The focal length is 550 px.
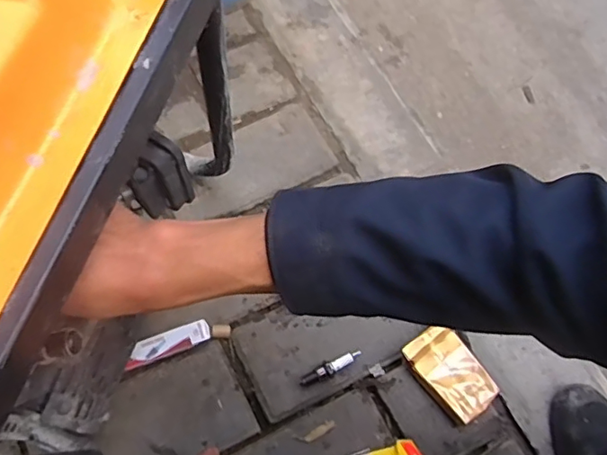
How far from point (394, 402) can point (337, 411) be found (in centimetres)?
6.9

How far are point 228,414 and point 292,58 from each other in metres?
0.508

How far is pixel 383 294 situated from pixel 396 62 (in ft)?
2.687

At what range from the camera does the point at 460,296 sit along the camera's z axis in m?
0.308

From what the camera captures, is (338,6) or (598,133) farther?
(598,133)

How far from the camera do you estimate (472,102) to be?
40.33 inches

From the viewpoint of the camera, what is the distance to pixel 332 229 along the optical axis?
12.51 inches

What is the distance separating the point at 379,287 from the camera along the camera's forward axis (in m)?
0.320

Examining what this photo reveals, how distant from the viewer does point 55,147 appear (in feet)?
0.996

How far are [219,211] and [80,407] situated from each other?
0.300 meters

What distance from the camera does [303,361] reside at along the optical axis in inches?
25.84

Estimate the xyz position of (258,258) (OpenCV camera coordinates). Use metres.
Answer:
(-0.028, 0.019, 0.335)

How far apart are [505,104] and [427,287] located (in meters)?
0.826

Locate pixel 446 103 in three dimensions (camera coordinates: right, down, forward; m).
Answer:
(0.263, -0.228, 1.019)

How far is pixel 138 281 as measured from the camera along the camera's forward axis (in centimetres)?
34.5

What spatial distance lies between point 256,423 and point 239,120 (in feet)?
1.325

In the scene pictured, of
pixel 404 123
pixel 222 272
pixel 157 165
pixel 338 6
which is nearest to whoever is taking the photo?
pixel 222 272

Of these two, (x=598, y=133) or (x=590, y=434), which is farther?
(x=598, y=133)

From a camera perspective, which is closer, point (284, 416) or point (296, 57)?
point (284, 416)

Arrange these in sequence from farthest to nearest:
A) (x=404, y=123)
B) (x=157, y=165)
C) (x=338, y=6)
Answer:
(x=338, y=6) > (x=404, y=123) > (x=157, y=165)

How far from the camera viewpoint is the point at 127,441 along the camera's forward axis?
600 millimetres

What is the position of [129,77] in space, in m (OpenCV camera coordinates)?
(-0.106, -0.091, 0.327)

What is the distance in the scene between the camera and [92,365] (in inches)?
20.09
